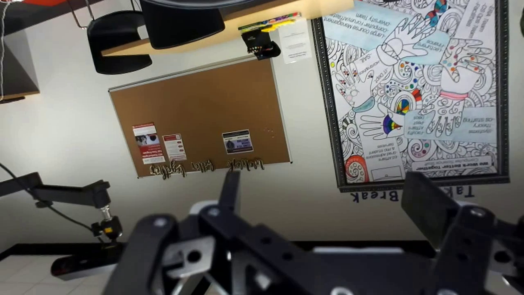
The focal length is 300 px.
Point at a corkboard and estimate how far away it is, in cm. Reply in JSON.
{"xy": [201, 110], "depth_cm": 308.0}
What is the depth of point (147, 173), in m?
3.552
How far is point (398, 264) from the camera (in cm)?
9.1
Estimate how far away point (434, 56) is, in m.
2.317
